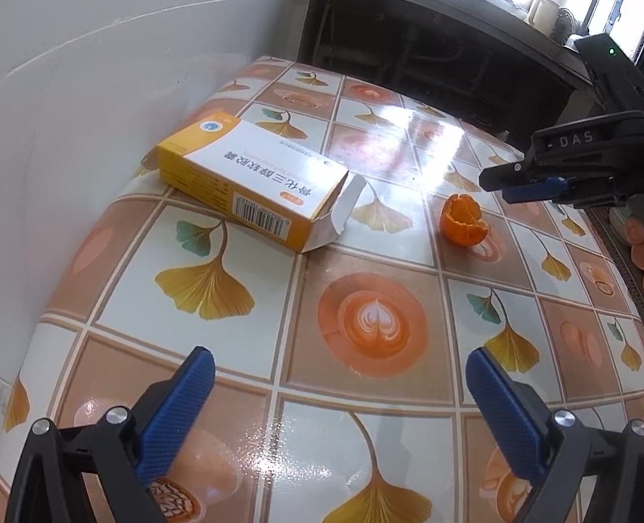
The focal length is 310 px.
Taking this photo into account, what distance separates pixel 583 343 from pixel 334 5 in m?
1.55

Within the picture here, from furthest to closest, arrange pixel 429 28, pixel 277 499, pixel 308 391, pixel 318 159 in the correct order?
pixel 429 28, pixel 318 159, pixel 308 391, pixel 277 499

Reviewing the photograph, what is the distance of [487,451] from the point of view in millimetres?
134

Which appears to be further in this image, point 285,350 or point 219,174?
point 219,174

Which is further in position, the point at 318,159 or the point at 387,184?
the point at 387,184

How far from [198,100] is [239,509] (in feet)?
1.47

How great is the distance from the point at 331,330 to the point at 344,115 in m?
0.30

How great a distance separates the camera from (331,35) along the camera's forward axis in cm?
122.0

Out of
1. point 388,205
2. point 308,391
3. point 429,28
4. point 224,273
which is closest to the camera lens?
point 308,391

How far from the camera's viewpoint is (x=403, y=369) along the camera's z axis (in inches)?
6.39

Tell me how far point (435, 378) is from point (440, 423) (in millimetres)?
27

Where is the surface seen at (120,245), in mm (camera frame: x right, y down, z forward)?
(-123, -10, 162)

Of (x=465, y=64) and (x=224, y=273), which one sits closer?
(x=224, y=273)

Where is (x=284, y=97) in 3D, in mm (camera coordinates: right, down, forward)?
(-51, -217, 370)

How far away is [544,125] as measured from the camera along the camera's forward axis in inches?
37.76

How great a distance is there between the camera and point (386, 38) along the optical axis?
1153mm

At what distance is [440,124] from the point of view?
0.42m

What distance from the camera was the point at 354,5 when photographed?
1076mm

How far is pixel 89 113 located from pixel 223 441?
0.23 metres

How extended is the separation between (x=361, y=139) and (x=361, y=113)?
82mm

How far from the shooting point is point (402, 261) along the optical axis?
0.711 ft

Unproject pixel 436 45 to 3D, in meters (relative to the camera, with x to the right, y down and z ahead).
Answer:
(0.487, -0.953, 1.065)

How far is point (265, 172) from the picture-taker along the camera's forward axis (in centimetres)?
18.9
